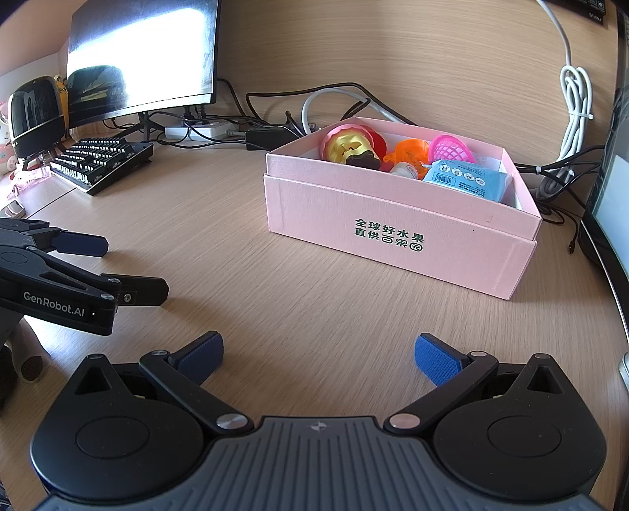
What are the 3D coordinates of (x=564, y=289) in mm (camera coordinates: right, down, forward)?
(212, 20, 189)

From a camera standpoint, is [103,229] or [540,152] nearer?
[103,229]

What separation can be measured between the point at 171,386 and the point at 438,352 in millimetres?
97

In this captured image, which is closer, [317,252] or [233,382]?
[233,382]

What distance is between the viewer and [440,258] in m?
0.184

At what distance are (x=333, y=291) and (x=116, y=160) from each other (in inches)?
16.03

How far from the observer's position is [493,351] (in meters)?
0.150

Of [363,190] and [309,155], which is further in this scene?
[309,155]

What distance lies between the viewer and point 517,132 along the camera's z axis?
0.303 m

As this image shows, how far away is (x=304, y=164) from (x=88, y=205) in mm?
333

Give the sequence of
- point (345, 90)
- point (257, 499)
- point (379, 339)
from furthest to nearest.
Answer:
point (345, 90) → point (379, 339) → point (257, 499)

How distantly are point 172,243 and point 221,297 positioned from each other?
9.0 centimetres

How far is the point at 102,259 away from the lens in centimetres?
21.7

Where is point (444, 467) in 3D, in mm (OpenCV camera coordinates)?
(23, 38, 42)

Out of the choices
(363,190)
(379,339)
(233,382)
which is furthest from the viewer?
(363,190)

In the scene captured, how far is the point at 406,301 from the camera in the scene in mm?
183

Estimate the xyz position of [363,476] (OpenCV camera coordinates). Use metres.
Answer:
(0.008, 0.037, 0.041)

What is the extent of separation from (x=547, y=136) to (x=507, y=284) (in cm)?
28.0

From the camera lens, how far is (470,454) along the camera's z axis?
4.2 centimetres

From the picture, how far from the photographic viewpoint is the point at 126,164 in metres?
0.367

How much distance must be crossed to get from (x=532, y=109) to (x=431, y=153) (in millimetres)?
190

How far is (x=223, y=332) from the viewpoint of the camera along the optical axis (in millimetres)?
163

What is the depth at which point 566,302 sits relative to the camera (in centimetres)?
17.7
